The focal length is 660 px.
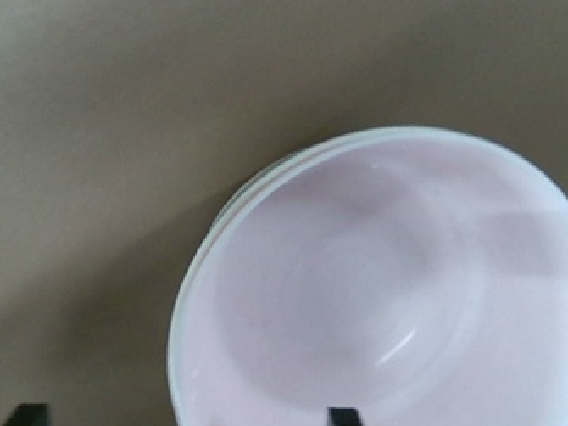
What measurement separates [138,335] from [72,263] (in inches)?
1.29

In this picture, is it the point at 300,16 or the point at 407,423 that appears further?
the point at 407,423

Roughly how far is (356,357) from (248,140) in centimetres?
8.5

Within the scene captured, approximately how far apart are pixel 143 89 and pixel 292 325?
92 mm

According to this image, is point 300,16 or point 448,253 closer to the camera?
point 300,16

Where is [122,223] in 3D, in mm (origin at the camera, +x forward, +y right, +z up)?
(203, -51, -3)

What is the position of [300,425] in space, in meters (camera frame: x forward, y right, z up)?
(0.223, 0.005, -0.070)

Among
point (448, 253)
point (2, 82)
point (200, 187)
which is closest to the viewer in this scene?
point (2, 82)

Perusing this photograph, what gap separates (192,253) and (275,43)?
72mm

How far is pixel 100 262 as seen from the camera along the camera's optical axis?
20.5 cm

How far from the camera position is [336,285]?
0.225 meters

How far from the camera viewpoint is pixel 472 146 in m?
0.187

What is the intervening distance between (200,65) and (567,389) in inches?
5.72

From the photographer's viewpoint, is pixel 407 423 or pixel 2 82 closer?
pixel 2 82

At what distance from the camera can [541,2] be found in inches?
8.81

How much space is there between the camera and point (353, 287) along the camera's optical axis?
0.226 meters

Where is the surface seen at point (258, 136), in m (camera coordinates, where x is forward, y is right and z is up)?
(0.208, -0.008, 0.024)

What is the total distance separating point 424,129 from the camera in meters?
0.190

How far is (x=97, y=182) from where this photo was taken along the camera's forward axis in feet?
0.648

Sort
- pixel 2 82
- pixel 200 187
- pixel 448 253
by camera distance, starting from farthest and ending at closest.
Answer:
pixel 448 253 → pixel 200 187 → pixel 2 82

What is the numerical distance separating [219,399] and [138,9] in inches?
4.81

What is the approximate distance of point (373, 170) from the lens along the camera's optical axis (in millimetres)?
215

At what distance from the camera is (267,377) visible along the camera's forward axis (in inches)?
8.77
